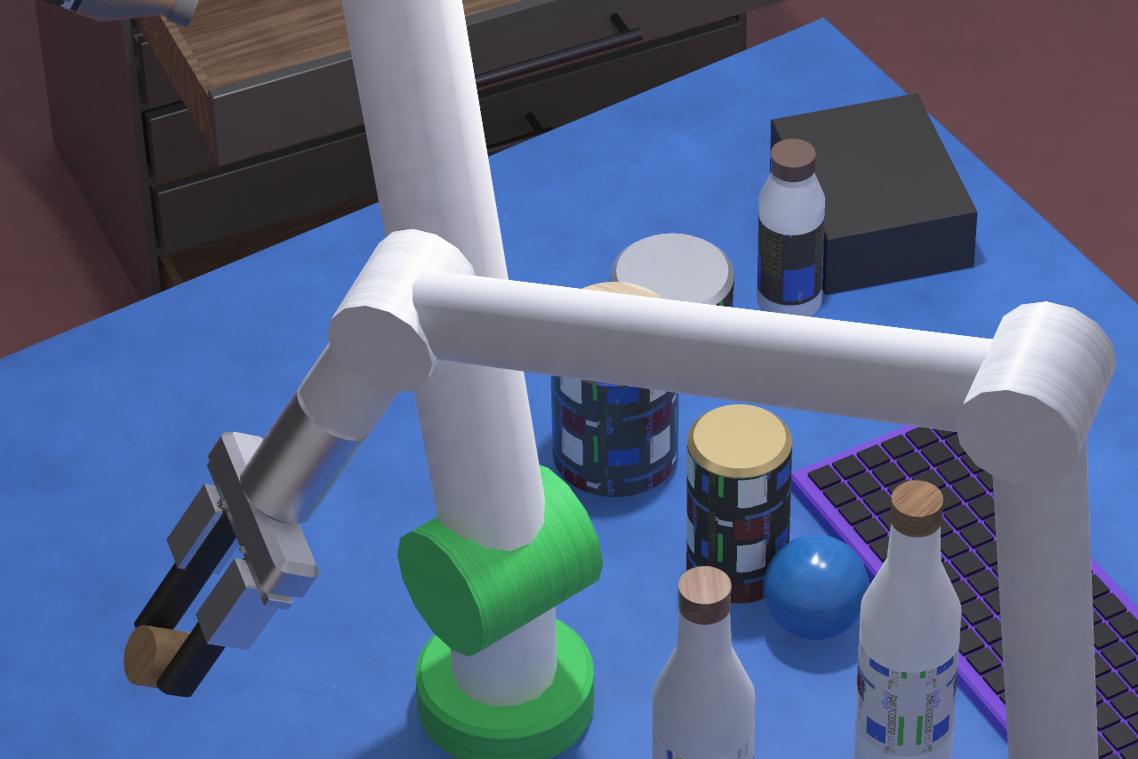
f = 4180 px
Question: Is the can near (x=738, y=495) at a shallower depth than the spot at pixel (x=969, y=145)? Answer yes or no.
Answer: Yes.

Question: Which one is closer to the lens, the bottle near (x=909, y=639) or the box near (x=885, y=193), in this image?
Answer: bottle

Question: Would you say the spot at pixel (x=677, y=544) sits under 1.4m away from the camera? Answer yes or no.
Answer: No.

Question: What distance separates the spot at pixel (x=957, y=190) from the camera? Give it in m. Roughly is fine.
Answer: 2.9

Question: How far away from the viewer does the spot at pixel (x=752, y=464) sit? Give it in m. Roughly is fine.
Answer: 2.6

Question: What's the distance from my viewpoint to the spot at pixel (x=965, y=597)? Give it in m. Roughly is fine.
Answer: 2.7

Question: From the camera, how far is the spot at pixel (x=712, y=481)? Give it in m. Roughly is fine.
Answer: 2.6

